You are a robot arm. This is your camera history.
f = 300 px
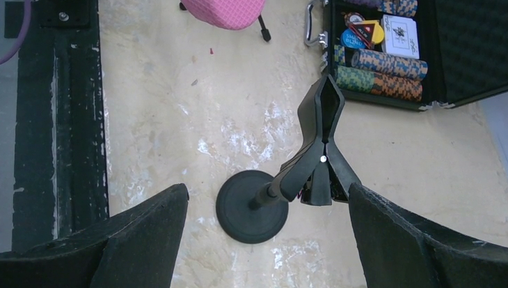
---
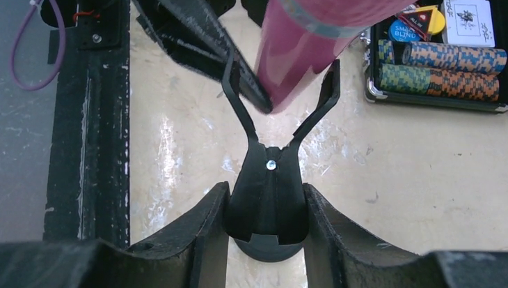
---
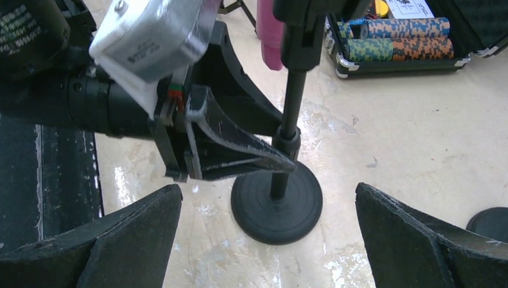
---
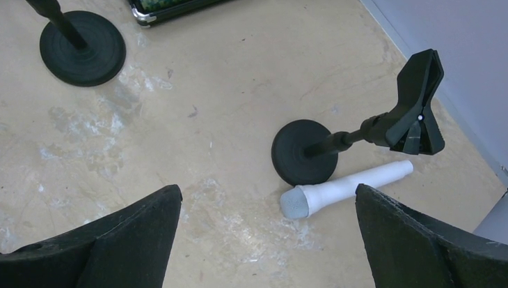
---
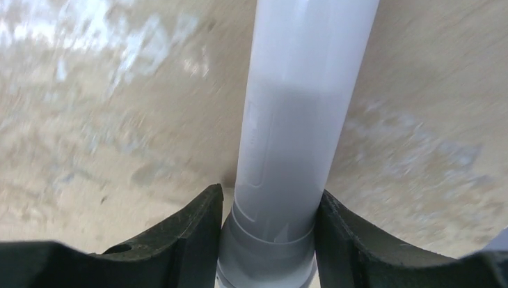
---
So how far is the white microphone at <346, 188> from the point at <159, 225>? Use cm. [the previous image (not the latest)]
The Euclidean distance from the white microphone at <346, 188> to the point at <159, 225> measures 37.9 cm.
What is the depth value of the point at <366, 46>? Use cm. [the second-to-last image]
Judging by eye, the point at <366, 46> is 53.7 cm from the camera.
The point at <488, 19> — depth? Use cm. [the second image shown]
Looking through the camera, the point at <488, 19> is about 45.3 cm away.
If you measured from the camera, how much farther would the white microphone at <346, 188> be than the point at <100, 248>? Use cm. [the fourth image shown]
The depth offset of the white microphone at <346, 188> relative to the point at <100, 248> is 37.3 cm.
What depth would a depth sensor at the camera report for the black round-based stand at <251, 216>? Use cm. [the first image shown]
The distance from the camera to the black round-based stand at <251, 216> is 44.3 cm.
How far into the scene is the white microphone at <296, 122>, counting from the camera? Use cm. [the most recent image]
The camera sees the white microphone at <296, 122> at a depth of 9.5 cm.
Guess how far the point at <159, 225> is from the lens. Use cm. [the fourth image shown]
The point at <159, 225> sits 11.9 cm from the camera.
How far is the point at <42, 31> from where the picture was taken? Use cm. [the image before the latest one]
From the lens, the point at <42, 31> is about 45.0 cm away.
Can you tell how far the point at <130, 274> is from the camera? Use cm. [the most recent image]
The photo places the point at <130, 274> at a depth of 5.0 cm.
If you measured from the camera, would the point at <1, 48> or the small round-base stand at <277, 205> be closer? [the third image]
In the comparison between the point at <1, 48> and the small round-base stand at <277, 205>, the closer to the camera is the point at <1, 48>.
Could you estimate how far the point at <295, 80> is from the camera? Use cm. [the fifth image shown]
Along the camera's viewing axis, the point at <295, 80> is 9.0 cm out.
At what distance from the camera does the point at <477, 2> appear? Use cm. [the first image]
The photo places the point at <477, 2> at a depth of 52.2 cm.
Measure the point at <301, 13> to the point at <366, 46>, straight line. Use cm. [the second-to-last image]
The actual distance between the point at <301, 13> and the point at <366, 46> is close to 13.1 cm.
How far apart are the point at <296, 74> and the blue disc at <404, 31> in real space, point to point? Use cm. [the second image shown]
The distance of the point at <296, 74> from the blue disc at <404, 31> is about 43.5 cm.
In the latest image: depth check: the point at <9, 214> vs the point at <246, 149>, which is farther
Of the point at <9, 214> and the point at <246, 149>, the one farther from the camera is the point at <9, 214>.
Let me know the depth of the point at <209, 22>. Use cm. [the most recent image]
The camera is separated from the point at <209, 22> by 11.0 cm.
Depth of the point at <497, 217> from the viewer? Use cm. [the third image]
In camera coordinates, the point at <497, 217> has a depth of 33.7 cm.
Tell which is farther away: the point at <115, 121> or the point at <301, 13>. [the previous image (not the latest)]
From the camera's viewpoint, the farther of the point at <115, 121> and the point at <301, 13> is the point at <301, 13>.
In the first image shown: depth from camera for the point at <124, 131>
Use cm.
The photo places the point at <124, 131> at a depth of 46.7 cm.
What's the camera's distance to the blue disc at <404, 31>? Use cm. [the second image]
The estimated depth of the blue disc at <404, 31> from the camera is 47.0 cm.
